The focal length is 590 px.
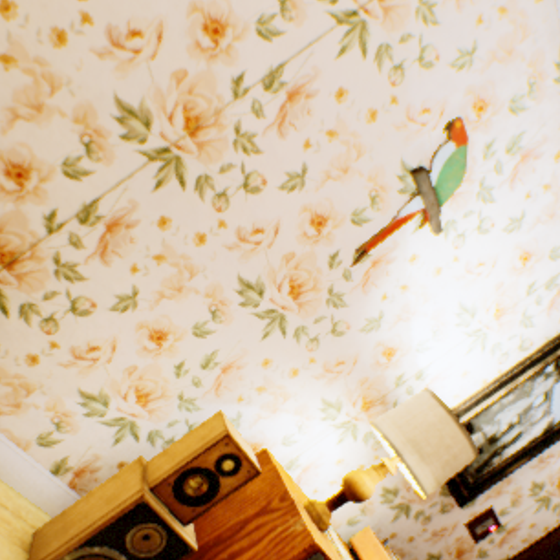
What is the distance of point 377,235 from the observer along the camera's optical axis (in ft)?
8.53

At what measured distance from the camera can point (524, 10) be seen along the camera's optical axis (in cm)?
248

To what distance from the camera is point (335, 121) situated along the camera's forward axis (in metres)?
2.37

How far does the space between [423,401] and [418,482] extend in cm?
36

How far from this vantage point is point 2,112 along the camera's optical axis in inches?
77.5

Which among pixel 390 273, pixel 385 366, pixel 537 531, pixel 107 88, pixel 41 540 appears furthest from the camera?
pixel 537 531

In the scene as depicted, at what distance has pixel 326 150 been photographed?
7.87 feet

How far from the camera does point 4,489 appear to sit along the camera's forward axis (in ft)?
7.77

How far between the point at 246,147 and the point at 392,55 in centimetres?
65

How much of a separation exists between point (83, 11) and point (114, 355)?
48.1 inches

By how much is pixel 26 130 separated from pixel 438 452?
2.01m

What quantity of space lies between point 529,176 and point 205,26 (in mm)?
1579

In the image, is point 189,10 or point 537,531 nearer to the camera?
point 189,10

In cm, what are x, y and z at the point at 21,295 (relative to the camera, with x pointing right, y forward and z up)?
(-97, 218, -7)

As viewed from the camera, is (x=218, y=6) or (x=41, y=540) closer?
(x=218, y=6)

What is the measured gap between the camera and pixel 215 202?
2313 mm

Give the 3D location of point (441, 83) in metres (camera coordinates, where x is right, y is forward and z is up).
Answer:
(0.63, 2.47, 0.74)

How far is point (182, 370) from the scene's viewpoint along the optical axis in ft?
8.28

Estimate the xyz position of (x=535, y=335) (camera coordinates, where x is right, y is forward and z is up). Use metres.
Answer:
(1.37, 3.18, -0.32)

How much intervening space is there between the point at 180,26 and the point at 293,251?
918 mm

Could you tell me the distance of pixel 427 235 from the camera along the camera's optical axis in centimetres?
271

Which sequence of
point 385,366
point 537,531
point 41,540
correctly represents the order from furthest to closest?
point 537,531
point 385,366
point 41,540

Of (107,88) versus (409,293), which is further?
(409,293)
